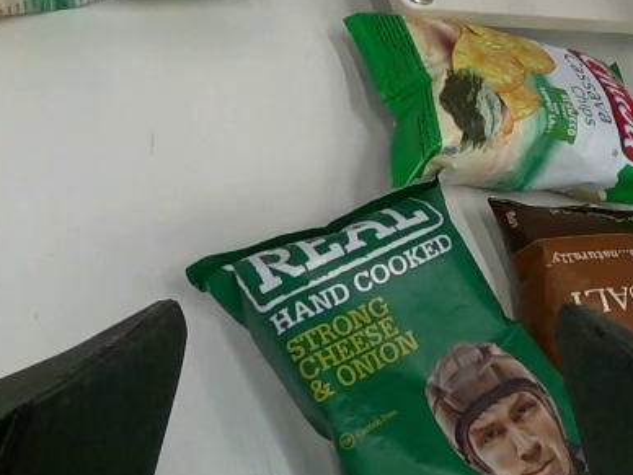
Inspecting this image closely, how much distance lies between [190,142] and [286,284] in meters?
0.157

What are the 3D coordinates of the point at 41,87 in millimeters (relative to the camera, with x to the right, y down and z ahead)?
(-188, -104, 457)

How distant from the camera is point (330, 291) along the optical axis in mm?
372

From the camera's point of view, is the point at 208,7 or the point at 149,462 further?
the point at 208,7

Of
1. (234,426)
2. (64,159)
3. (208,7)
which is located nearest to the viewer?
(234,426)

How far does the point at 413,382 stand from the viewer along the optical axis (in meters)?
0.364

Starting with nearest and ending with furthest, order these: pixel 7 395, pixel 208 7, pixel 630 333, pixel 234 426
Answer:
1. pixel 7 395
2. pixel 630 333
3. pixel 234 426
4. pixel 208 7

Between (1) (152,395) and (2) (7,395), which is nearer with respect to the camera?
(2) (7,395)

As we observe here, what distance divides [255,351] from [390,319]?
3.72 inches

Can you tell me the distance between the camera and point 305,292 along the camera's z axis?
36.8 cm

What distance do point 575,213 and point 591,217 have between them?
13mm

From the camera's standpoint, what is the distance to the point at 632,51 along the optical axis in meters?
0.673

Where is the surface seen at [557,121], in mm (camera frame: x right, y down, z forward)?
(179, -86, 456)

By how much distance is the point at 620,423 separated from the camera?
10.6 cm

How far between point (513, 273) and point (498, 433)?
0.168 m

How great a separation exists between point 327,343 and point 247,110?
0.714 ft

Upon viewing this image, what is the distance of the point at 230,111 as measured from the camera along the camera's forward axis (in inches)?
19.32

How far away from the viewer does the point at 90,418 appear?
0.337 ft

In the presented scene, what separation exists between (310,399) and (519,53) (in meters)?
0.321

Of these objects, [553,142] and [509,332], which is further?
[553,142]

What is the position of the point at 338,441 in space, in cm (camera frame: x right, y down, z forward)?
(1.2, 10.9, 34.1)

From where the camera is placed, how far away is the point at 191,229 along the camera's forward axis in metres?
0.440

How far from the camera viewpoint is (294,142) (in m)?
0.494
